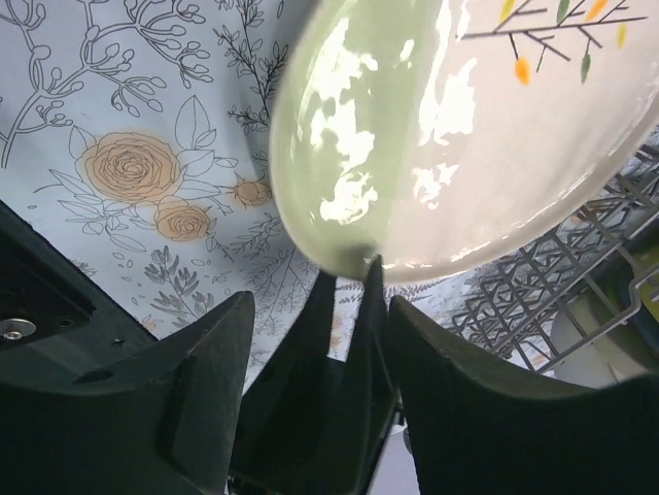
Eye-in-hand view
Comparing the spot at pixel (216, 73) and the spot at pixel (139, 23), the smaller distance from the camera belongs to the spot at pixel (139, 23).
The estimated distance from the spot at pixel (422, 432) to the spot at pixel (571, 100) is 18.9 centimeters.
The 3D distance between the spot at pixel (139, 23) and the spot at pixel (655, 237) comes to 45.0 centimeters.
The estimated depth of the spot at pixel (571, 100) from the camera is 20.1 centimeters.
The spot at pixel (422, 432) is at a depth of 9.7 centimeters.
